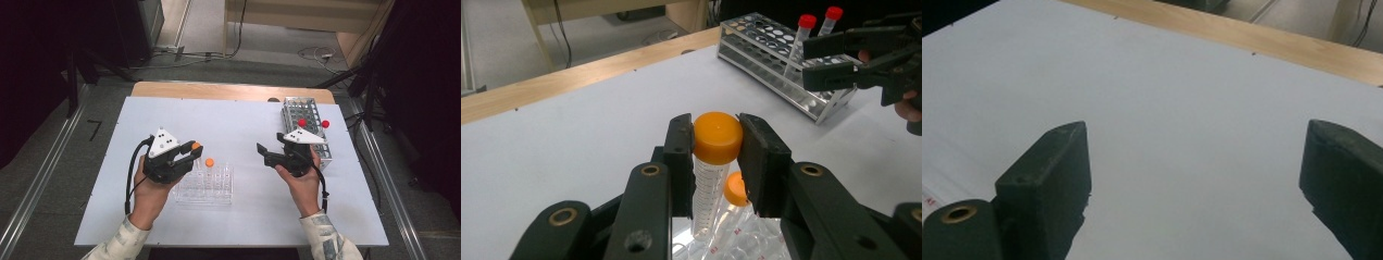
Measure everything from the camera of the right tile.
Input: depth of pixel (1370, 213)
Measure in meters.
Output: around 0.070 m
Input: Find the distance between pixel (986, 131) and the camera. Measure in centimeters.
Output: around 31.2 cm
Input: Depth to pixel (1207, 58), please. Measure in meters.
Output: around 0.366 m
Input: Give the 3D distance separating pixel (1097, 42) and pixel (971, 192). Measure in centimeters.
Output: around 23.1 cm
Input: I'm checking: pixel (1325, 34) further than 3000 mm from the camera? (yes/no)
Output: no
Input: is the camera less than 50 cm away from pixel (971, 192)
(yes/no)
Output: yes
